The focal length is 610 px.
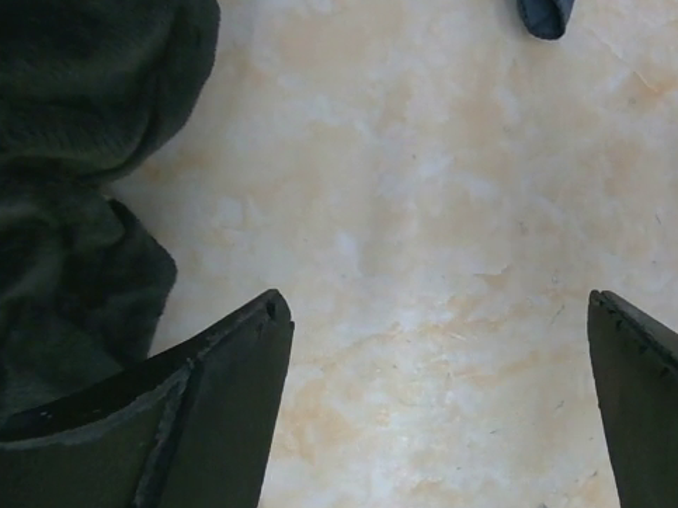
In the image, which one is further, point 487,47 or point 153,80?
point 487,47

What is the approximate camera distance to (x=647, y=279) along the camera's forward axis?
38.3 centimetres

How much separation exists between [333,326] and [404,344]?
4.3 cm

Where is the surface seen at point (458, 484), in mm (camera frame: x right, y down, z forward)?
(71, 136, 356)

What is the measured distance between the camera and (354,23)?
0.34 m

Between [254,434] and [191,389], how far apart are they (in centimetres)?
3.5

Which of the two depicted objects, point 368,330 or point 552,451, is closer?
point 368,330

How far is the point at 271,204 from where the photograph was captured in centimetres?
33.4

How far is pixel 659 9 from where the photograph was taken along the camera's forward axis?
0.39m

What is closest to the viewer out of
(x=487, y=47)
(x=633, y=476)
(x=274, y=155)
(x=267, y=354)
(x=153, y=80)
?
(x=633, y=476)

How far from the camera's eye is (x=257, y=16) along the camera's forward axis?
333mm

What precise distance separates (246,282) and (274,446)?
0.09 meters

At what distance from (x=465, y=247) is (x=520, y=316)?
0.06m

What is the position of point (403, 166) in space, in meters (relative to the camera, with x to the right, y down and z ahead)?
(0.038, -0.051, 0.349)

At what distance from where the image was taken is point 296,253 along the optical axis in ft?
1.10

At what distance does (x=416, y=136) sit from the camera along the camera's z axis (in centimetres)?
35.1

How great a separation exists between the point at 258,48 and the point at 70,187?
0.15 meters

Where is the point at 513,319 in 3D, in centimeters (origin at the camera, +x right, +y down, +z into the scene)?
(10.7, 4.0, 36.3)

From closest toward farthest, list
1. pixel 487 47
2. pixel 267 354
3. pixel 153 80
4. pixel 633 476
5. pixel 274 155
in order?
1. pixel 633 476
2. pixel 267 354
3. pixel 153 80
4. pixel 274 155
5. pixel 487 47

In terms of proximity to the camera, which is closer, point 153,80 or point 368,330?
point 153,80

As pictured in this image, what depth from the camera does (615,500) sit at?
14.88 inches

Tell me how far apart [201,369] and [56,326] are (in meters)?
0.17

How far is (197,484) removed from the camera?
0.320ft
